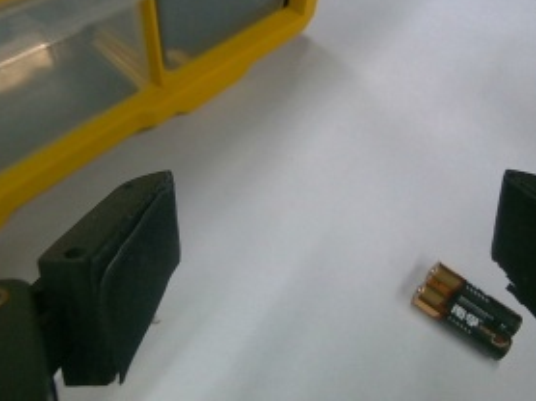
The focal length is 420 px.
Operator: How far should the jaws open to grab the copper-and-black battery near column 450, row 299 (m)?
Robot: 0.026 metres
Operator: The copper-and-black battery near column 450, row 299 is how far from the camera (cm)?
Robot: 21.2 centimetres
